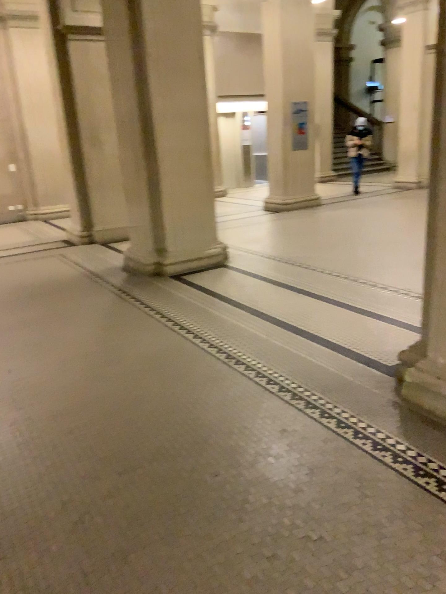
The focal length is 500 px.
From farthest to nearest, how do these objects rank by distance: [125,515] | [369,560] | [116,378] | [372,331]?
[372,331]
[116,378]
[125,515]
[369,560]

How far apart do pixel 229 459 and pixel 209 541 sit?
0.52 meters

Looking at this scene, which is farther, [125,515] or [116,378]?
[116,378]

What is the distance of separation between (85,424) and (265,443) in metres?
1.03

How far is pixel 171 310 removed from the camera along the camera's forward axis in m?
4.62

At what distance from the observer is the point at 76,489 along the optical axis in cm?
230

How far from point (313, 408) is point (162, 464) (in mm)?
929

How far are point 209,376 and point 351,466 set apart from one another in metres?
1.24

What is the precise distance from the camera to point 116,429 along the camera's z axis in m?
2.76

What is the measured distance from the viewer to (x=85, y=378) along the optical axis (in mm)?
3402

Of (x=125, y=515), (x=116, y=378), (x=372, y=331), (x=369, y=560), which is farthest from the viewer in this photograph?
(x=372, y=331)

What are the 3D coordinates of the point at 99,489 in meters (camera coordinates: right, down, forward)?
(-0.56, 0.88, 2.29)

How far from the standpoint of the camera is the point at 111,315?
459 cm

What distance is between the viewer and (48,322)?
4505 millimetres

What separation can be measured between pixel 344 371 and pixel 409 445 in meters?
0.86

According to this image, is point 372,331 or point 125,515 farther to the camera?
point 372,331

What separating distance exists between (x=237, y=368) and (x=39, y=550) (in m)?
1.73

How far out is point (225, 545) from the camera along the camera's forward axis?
1936 millimetres

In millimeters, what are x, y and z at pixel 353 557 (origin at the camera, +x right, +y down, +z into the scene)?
(481, 960, 1847)

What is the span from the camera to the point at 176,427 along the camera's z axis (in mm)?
2755

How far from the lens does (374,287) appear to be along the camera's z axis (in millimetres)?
4779

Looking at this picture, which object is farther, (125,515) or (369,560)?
(125,515)

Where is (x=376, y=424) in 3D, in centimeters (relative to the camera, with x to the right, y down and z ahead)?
(81, 68, 264)
